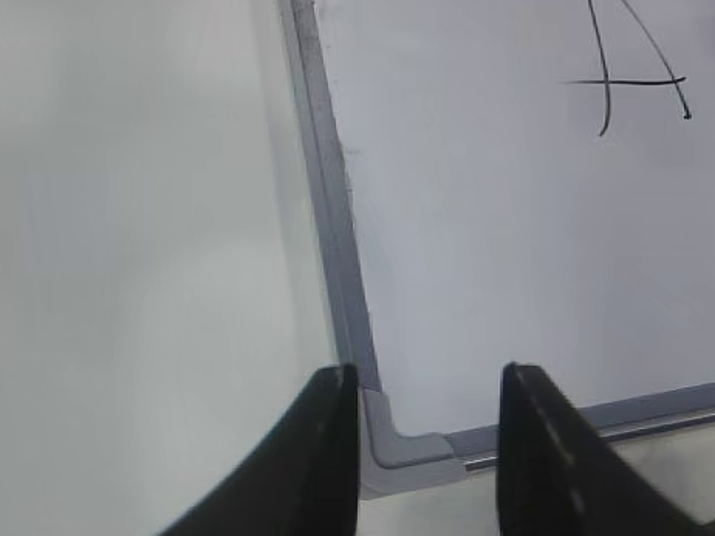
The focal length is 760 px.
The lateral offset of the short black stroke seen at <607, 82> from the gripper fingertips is 96 mm right.
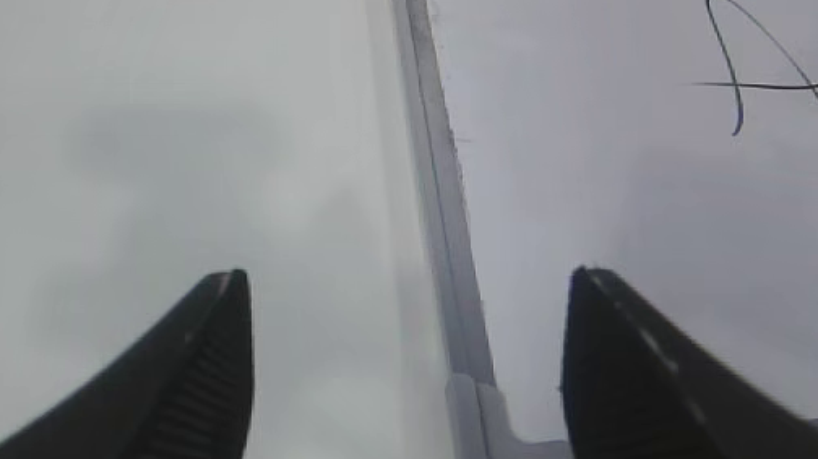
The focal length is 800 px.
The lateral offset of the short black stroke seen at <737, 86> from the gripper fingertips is 165 mm right.
